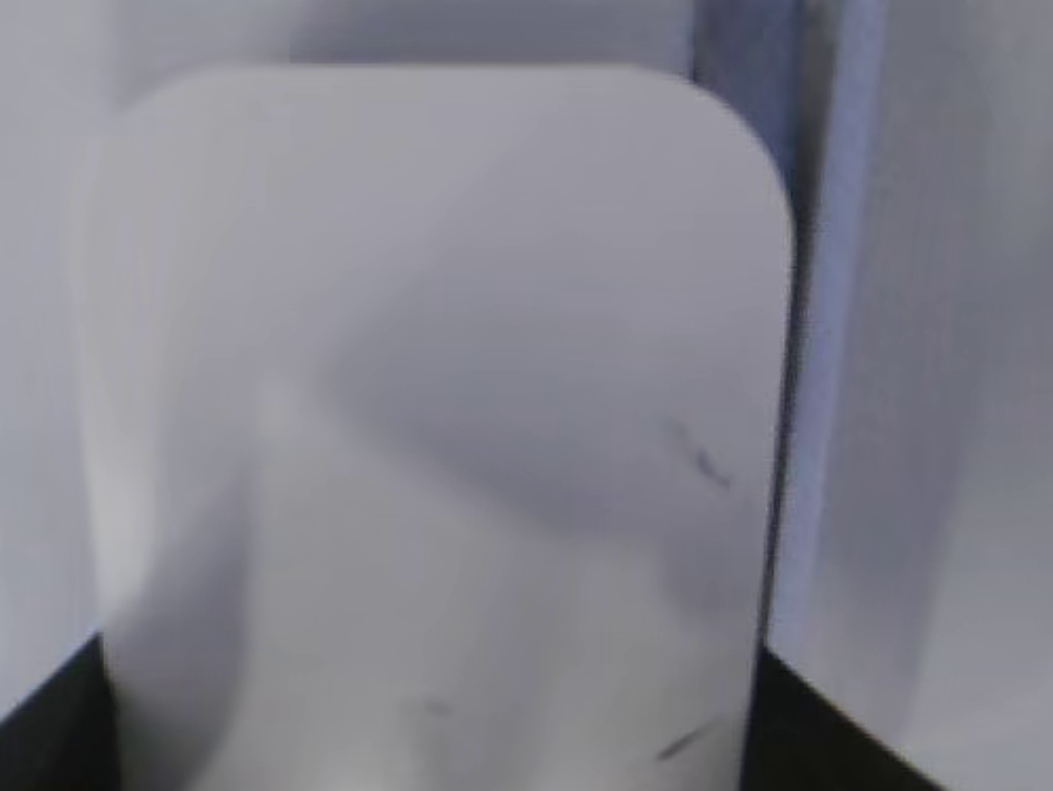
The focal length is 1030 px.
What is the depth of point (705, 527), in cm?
9.0
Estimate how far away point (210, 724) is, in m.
0.10
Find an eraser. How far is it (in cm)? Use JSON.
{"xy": [436, 531], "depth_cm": 9.0}
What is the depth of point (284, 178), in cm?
8.4
